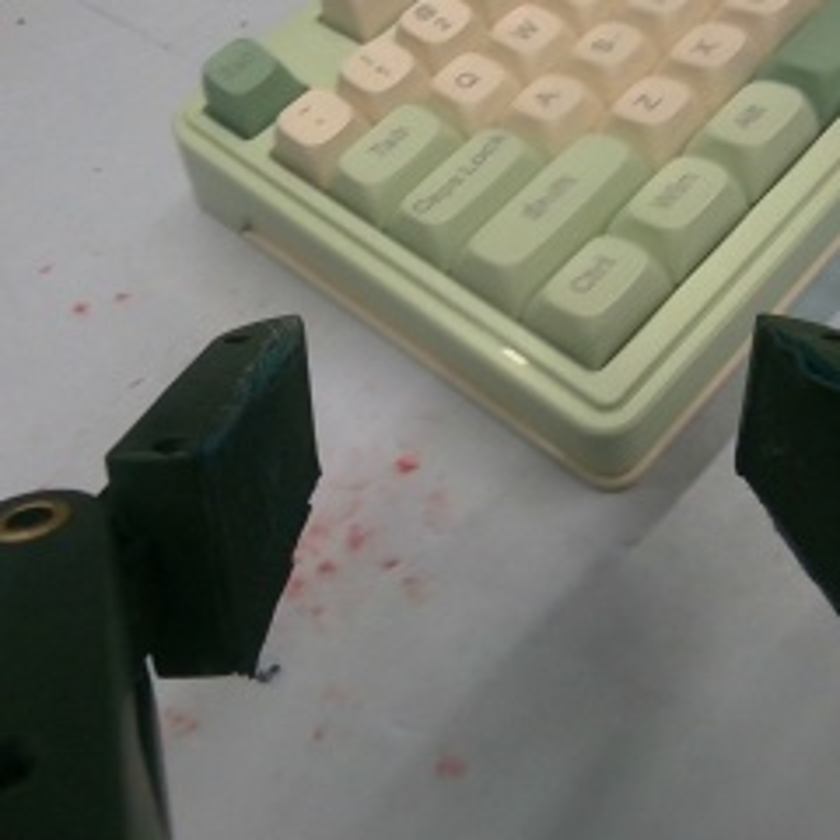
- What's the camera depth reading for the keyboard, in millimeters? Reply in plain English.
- That's 145 millimeters.
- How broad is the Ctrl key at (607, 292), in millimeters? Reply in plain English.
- The Ctrl key at (607, 292): about 16 millimeters.
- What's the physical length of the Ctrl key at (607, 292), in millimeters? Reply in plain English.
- It's about 23 millimeters long.
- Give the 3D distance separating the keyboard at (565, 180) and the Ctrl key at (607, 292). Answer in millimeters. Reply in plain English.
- I get 28 millimeters.
